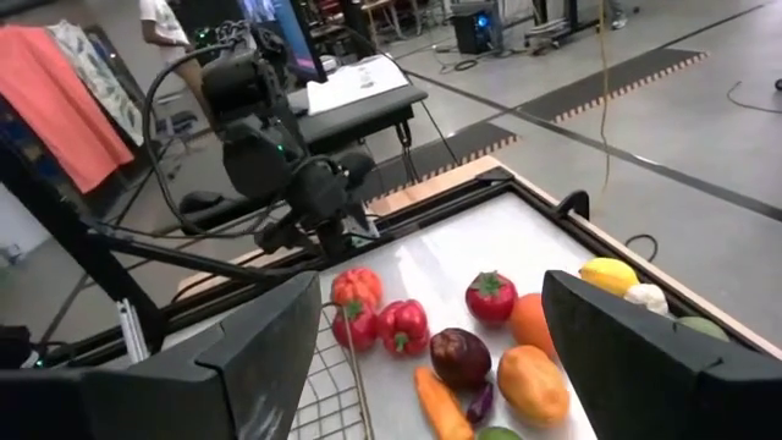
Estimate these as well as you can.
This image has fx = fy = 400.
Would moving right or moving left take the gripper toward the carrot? right
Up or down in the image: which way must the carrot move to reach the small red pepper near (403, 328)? up
